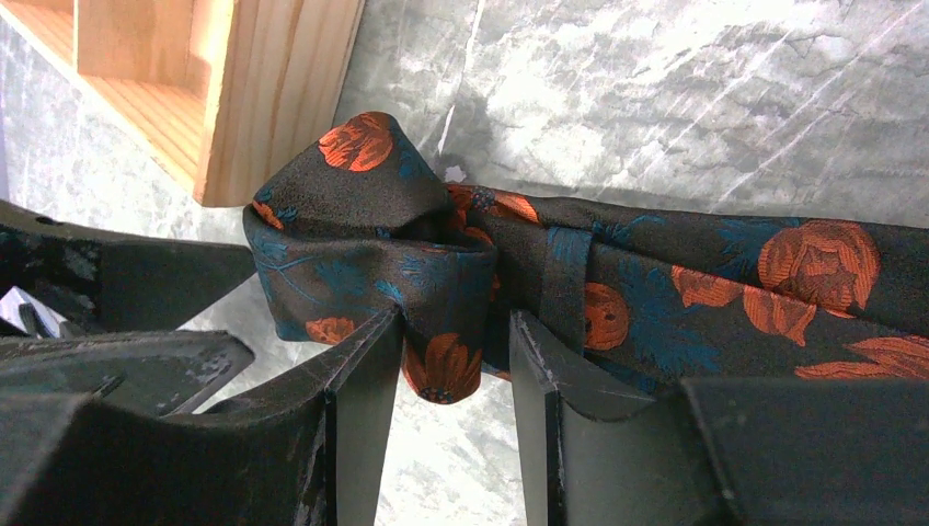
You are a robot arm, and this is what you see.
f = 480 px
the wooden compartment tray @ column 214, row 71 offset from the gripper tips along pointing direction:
6 cm
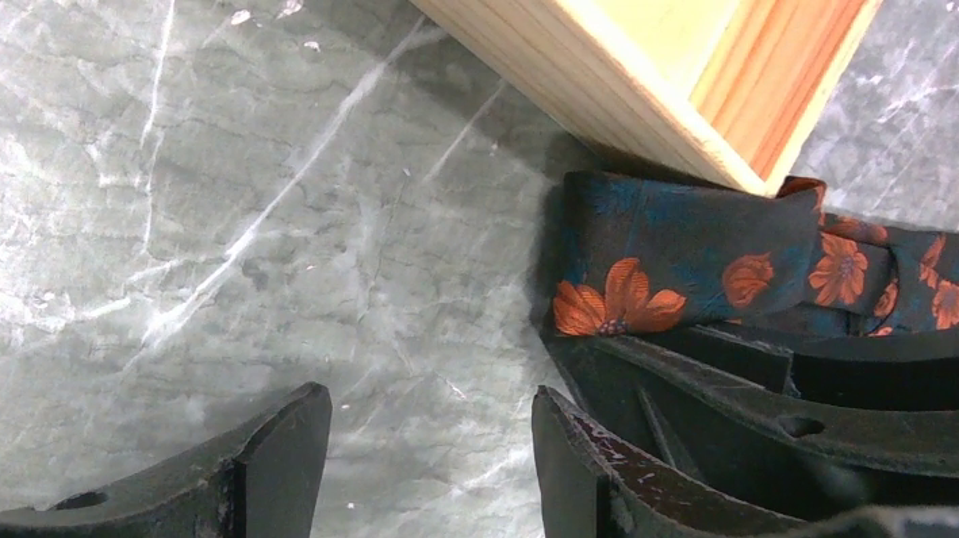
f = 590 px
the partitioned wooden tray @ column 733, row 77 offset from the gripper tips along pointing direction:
10 cm
